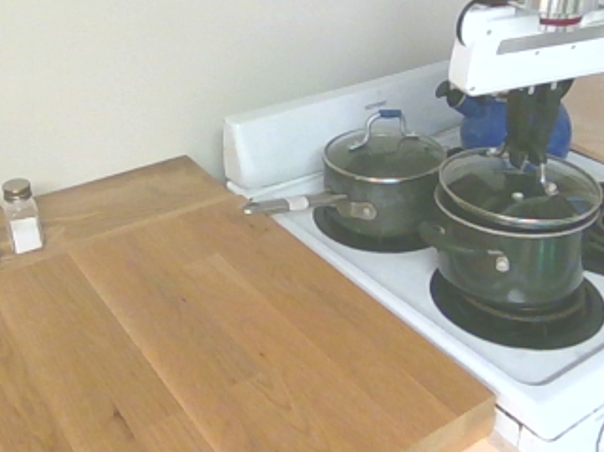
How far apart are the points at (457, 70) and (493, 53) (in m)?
0.04
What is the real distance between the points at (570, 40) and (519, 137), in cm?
10.9
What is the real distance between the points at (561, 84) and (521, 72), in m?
0.06
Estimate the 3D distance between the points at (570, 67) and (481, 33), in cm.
12.1
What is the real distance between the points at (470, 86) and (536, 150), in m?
0.13
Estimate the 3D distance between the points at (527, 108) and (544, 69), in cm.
4.5
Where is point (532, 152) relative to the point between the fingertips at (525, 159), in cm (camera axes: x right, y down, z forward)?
0.5, -0.8, -0.9
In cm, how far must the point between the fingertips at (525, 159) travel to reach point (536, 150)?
1.9
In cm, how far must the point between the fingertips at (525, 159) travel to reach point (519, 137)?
3.6
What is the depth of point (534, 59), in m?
0.73
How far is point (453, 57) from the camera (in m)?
0.72
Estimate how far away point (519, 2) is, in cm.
70.6
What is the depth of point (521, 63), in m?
0.72
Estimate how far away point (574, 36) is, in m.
0.74
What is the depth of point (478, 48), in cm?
69.9
